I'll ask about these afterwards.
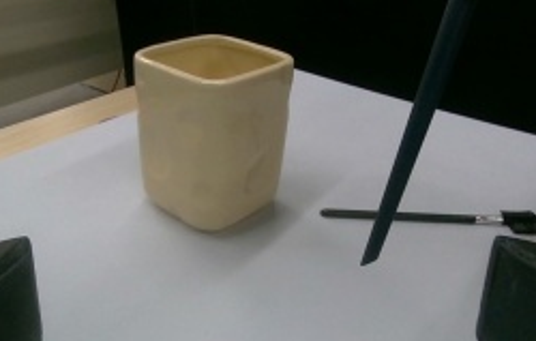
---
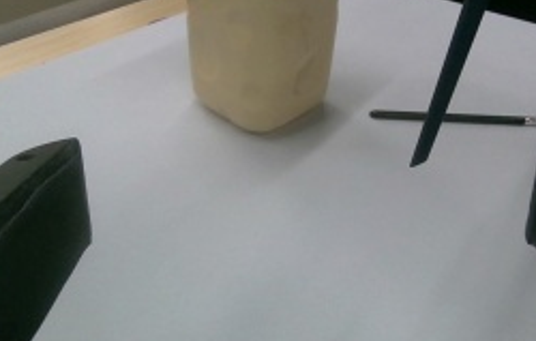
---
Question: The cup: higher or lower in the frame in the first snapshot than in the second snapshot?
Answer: Lower.

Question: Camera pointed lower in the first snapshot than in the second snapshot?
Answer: No.

